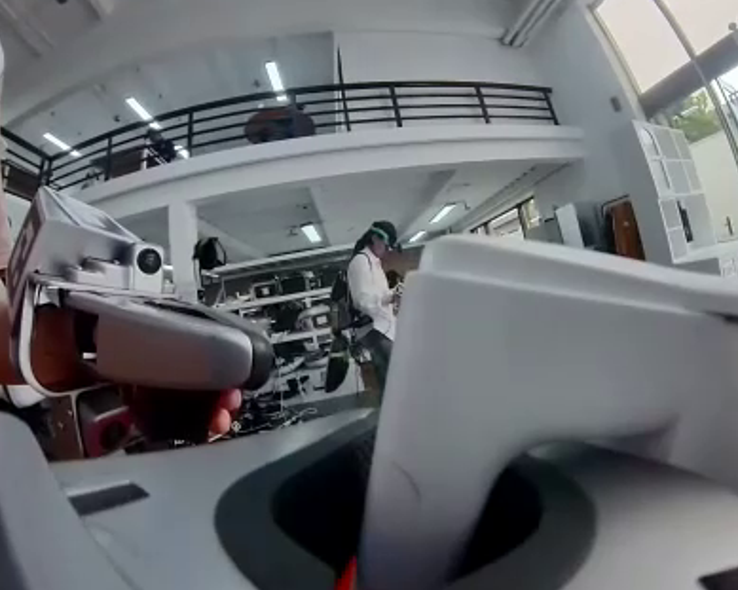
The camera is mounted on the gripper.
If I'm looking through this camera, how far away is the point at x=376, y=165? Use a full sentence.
The depth of the point at x=376, y=165 is 2.56 m.
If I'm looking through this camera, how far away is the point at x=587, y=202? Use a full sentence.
The depth of the point at x=587, y=202 is 2.66 m.
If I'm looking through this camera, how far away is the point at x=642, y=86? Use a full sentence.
The depth of the point at x=642, y=86 is 1.72 m.
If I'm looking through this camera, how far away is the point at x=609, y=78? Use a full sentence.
The depth of the point at x=609, y=78 is 1.86 m.
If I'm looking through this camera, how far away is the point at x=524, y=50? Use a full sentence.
The depth of the point at x=524, y=50 is 2.74 m.
